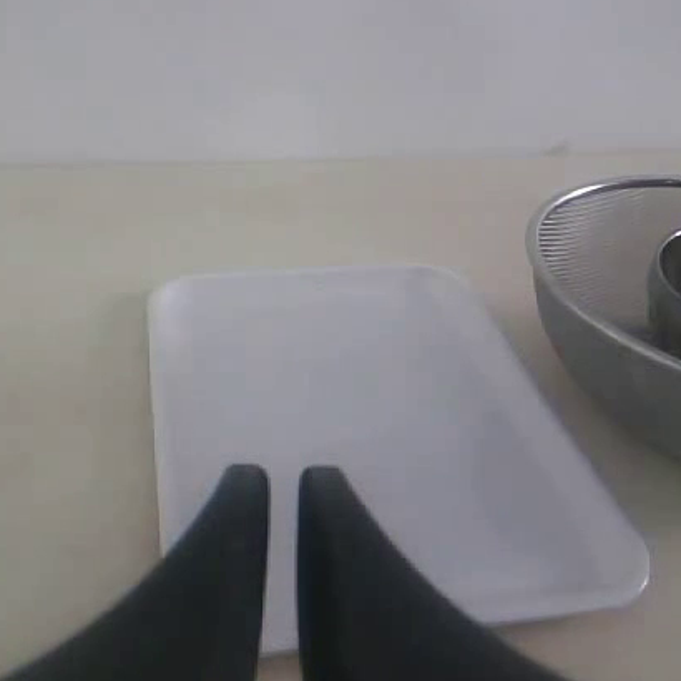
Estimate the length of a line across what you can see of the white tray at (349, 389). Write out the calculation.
Actual span ≈ 19.8 cm
Opposite edges: (156, 475), (559, 423)
Span in pixels = √((559 − 156)² + (475 − 423)²) = 406 px
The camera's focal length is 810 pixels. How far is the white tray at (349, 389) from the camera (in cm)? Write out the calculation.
Distance from the camera = focal length × actual span / span in pixels = 810 × 19.8 / 406 = 39.5 cm
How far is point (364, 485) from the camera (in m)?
0.368
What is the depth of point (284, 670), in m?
0.297
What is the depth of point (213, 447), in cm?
38.6
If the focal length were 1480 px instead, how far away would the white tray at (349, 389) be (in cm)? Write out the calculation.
Distance from the camera = focal length × actual span / span in pixels = 1480 × 19.8 / 406 = 72.2 cm
